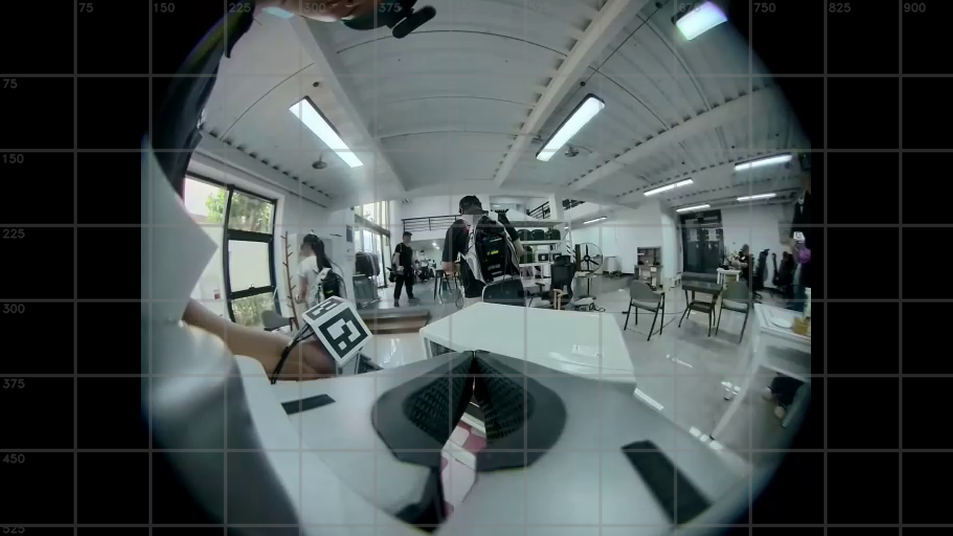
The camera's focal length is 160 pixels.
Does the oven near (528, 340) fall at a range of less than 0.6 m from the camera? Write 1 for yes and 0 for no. 1
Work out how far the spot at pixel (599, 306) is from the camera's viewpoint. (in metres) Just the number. 2.85
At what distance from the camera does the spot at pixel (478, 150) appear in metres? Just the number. 2.09
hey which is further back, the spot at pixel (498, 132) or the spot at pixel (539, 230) spot at pixel (539, 230)
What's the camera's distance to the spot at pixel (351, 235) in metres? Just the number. 3.46
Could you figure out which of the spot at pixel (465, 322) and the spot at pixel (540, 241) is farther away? spot at pixel (540, 241)
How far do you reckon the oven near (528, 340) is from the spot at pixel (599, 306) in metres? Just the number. 3.68
